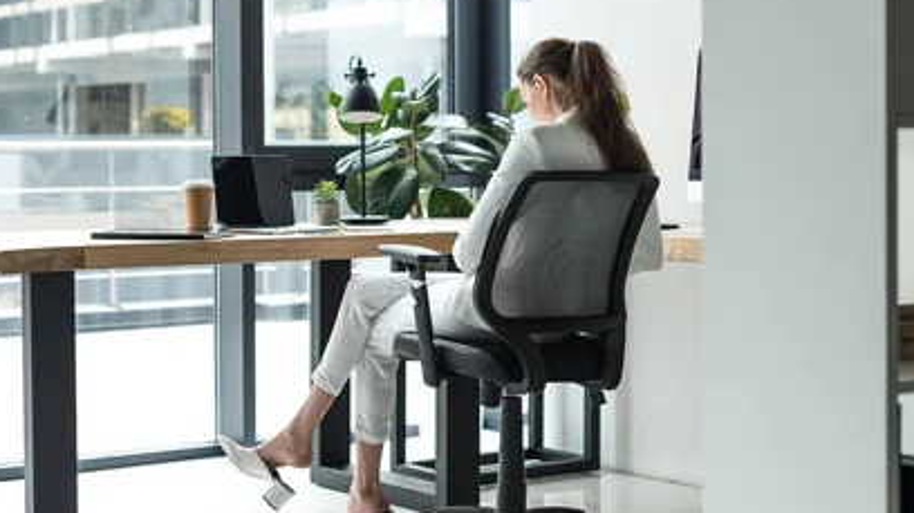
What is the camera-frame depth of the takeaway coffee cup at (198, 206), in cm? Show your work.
Edges: (198, 181), (198, 232)
Real size across the view ~ 13.1 cm
Size in pixels = 232 - 181 = 51 px
Focal length ~ 1760 px
Depth = focal length * real size / size in pixels = 1760 * 13.1 / 51 = 452.1 cm
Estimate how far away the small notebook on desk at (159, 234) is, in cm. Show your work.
Edges: (90, 234), (226, 234)
Real size across the view ~ 33.0 cm
Size in pixels = 226 - 90 = 136 px
Depth = focal length * real size / size in pixels = 1760 * 33.0 / 136 = 427.1 cm
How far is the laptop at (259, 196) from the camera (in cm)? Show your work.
Edges: (214, 191), (292, 191)
Real size across the view ~ 20.7 cm
Size in pixels = 292 - 214 = 78 px
Depth = focal length * real size / size in pixels = 1760 * 20.7 / 78 = 467.1 cm
